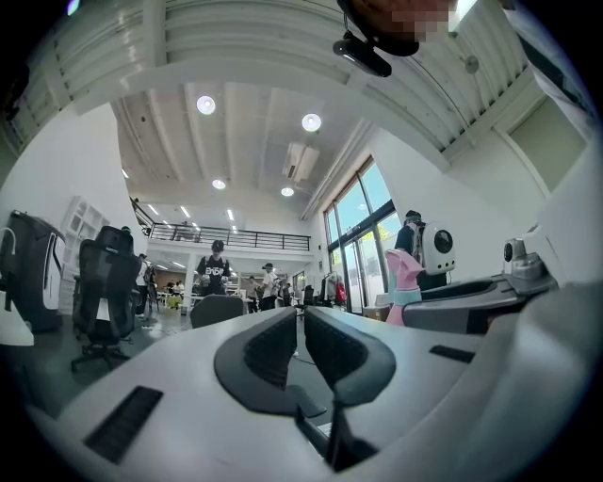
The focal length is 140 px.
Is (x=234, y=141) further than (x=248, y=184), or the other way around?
(x=248, y=184)

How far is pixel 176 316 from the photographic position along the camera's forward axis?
11.781ft

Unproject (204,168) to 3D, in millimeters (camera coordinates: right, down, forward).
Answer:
(-4410, -3305, 5452)

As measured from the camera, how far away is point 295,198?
24.546 feet

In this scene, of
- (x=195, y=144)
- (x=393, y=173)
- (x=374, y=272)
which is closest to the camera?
(x=393, y=173)

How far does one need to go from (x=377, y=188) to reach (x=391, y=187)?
0.84 meters

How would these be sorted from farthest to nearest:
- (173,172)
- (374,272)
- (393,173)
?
(173,172) → (374,272) → (393,173)

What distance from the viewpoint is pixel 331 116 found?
3.72 meters

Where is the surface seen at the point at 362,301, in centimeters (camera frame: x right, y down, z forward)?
(178.4, 180.3, 366.3)

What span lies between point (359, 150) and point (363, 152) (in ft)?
0.76

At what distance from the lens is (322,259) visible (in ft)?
18.90

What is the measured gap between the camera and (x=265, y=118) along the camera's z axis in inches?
156.20

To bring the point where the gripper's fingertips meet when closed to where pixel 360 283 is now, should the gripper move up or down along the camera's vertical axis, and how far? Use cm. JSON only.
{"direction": "down", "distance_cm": 126.8}

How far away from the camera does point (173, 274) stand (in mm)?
5697

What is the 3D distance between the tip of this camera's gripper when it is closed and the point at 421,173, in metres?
3.27

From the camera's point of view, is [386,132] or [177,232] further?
[177,232]

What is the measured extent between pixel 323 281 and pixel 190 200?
6922 mm

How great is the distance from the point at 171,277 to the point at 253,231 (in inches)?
197.11

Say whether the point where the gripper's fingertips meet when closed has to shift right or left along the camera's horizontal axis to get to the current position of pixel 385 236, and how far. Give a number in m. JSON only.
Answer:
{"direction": "right", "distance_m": 2.152}

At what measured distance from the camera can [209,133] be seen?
417.6 centimetres

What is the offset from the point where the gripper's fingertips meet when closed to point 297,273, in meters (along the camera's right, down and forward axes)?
(-0.154, 1.853, 7.525)

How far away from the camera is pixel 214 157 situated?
205.91 inches

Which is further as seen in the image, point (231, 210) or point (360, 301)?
point (231, 210)

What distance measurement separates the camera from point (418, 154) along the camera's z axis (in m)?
2.05

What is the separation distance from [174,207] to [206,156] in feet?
9.75

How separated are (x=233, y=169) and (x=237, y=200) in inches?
58.62

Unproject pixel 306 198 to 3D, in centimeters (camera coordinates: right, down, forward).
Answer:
(35.7, -215.4, 726.9)
